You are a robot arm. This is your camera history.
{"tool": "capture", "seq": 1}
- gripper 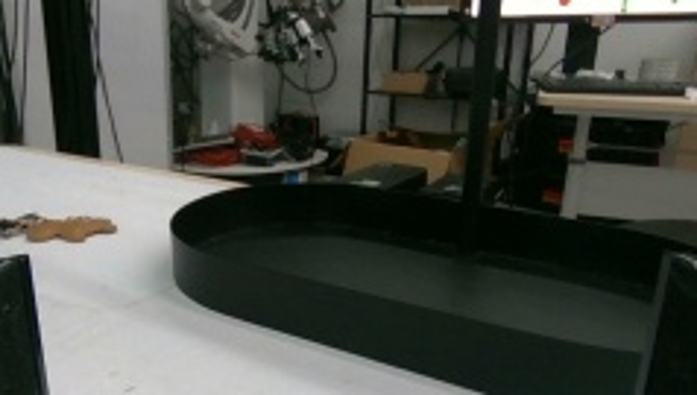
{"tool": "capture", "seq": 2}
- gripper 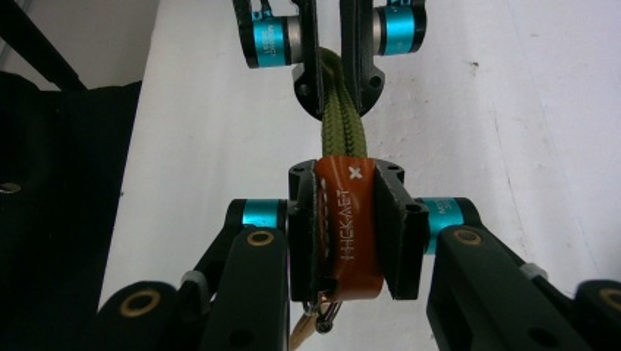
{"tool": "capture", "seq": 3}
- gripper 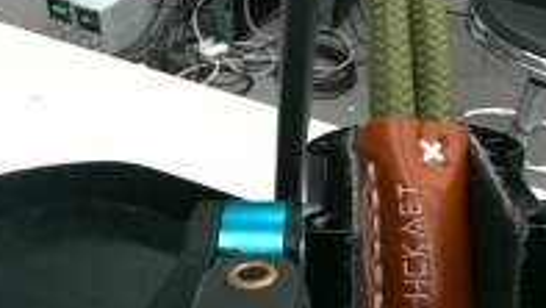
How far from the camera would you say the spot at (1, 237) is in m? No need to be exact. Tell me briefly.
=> Close to 0.3 meters.
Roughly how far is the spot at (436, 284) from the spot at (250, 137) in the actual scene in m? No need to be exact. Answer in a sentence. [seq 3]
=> It comes to 0.3 meters.
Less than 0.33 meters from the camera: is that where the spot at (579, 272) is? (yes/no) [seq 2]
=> Yes.
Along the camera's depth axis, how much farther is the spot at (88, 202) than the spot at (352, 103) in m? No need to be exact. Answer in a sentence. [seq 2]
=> My estimate is 0.2 meters.
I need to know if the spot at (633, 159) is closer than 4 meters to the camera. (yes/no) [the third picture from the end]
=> Yes.
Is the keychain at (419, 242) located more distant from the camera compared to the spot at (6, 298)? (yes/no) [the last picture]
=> No.
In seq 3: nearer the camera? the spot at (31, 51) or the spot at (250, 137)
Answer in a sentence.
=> The closer one is the spot at (250, 137).
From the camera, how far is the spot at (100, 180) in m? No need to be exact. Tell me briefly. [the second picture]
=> 0.3 meters, roughly.
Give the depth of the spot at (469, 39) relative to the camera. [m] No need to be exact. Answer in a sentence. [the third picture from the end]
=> I'd estimate 3.2 meters.
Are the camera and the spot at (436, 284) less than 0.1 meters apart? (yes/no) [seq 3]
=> Yes.
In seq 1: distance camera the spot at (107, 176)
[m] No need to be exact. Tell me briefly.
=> Somewhere near 0.6 meters.
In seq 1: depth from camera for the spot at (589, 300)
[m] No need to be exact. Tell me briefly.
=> Around 0.3 meters.
